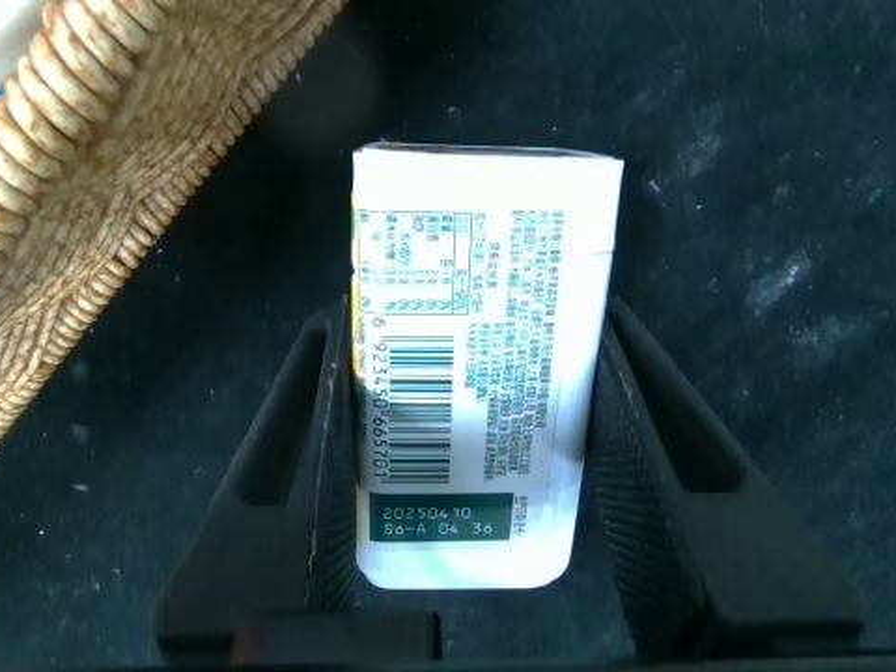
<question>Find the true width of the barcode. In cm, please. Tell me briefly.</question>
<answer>Just about 1 centimetre.</answer>
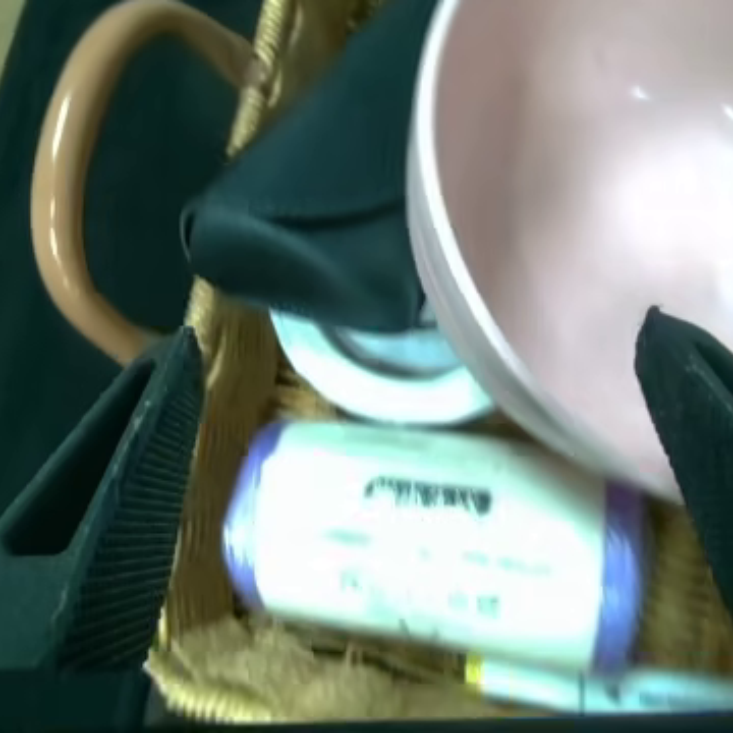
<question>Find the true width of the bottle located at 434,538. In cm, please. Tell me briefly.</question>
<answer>Just about 6 centimetres.</answer>
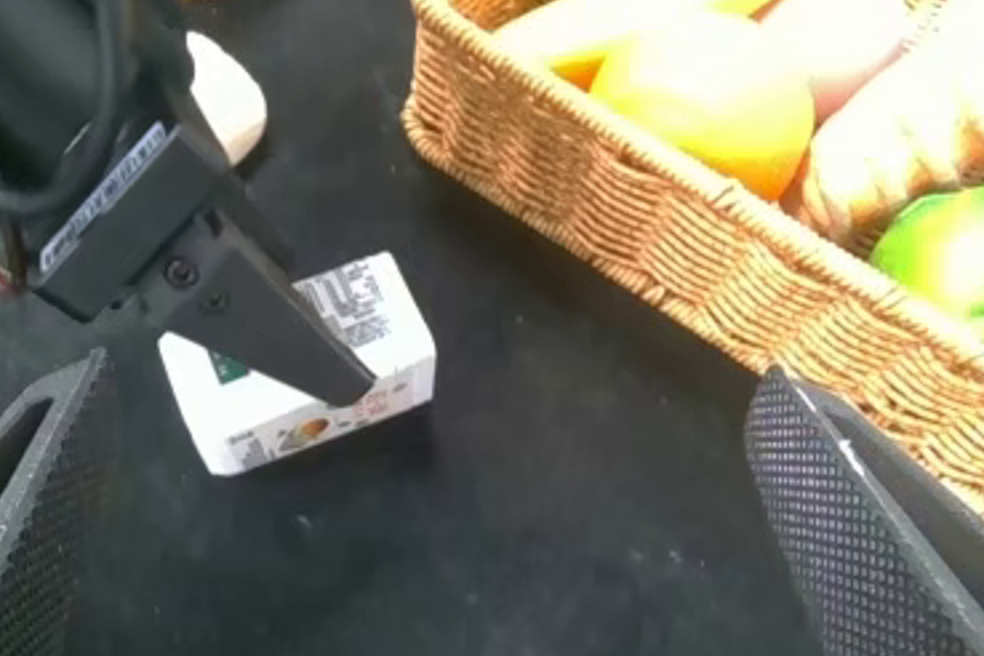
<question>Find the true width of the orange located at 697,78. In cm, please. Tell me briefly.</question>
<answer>Just about 7 centimetres.</answer>
